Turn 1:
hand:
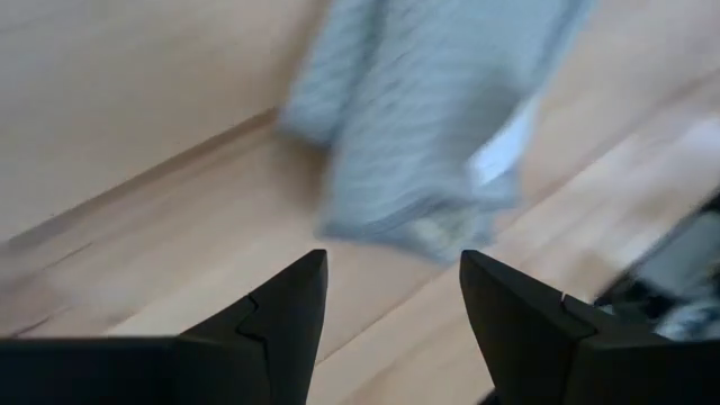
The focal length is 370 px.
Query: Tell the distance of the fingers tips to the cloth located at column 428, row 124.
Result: 0.057 metres
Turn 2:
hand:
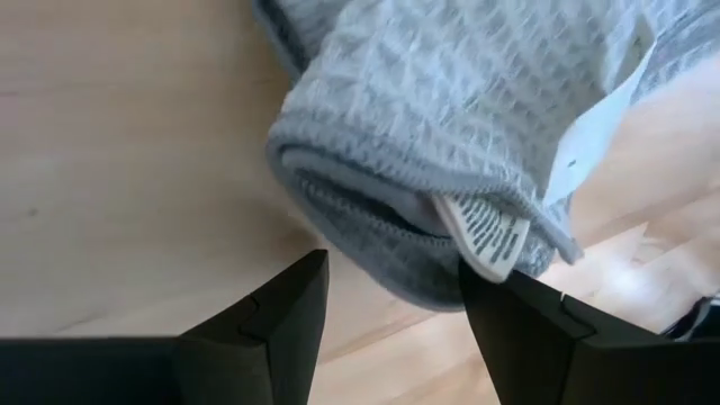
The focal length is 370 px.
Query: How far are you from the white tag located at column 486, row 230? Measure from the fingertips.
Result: 0.034 metres
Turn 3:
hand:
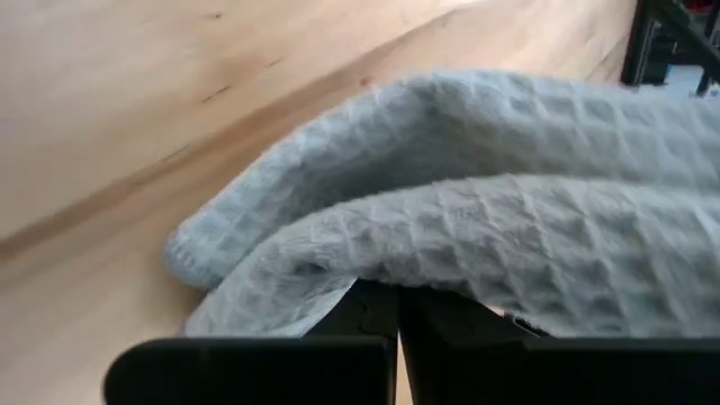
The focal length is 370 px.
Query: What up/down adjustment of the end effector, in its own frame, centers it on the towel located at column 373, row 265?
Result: up: 0.015 metres
